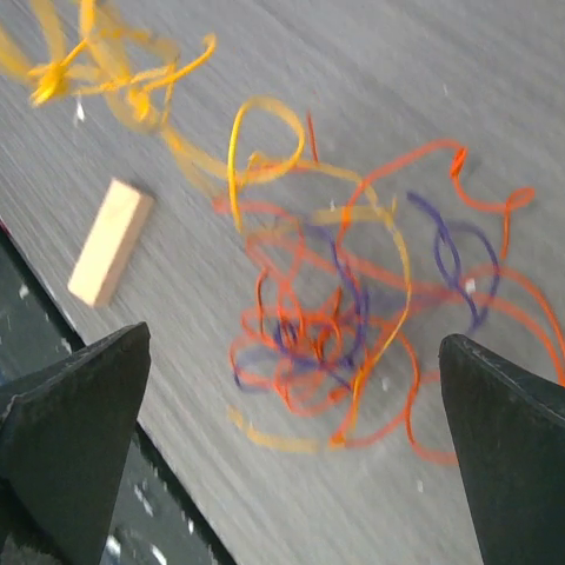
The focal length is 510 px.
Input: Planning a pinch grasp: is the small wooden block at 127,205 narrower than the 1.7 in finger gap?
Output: yes
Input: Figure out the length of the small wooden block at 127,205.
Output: About 3.0 in, I think.
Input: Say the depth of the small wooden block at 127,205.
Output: The camera is 11.9 in from the small wooden block at 127,205.
